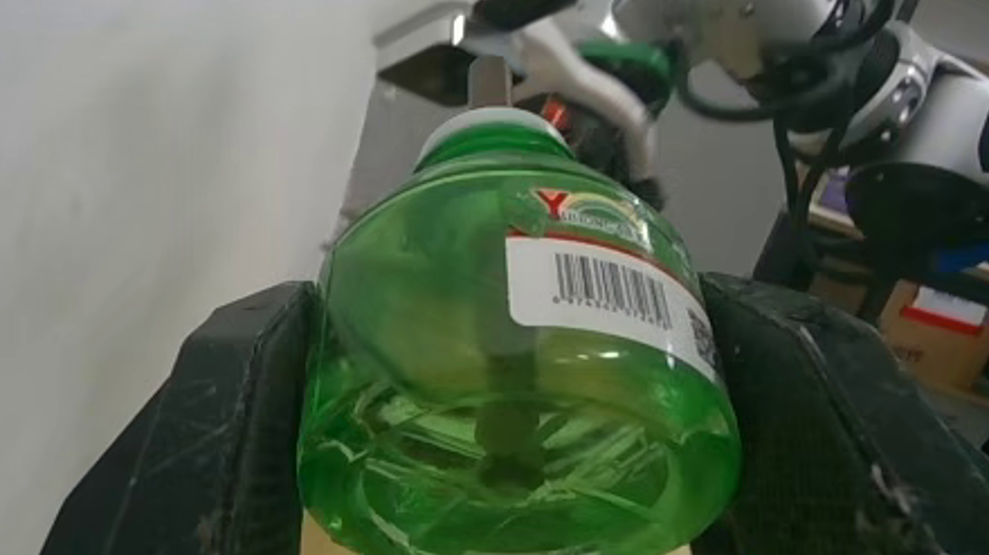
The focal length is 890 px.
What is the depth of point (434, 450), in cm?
8.1
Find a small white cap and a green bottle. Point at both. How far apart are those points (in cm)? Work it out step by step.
Small white cap: at (479, 117), depth: about 11.9 cm
Green bottle: at (518, 421), depth: about 7.6 cm
Difference in the image plane: about 3.1 cm
Depth difference = 11.9 - 7.6 = 4.3 cm
Straight-line distance = sqrt(difference in the image plane^2 + depth difference^2) = sqrt(3.1^2 + 4.3^2) = 5.3 cm
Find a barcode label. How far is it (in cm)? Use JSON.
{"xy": [563, 281], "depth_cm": 7.9}
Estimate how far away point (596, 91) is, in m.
0.292
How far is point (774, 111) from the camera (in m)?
0.366
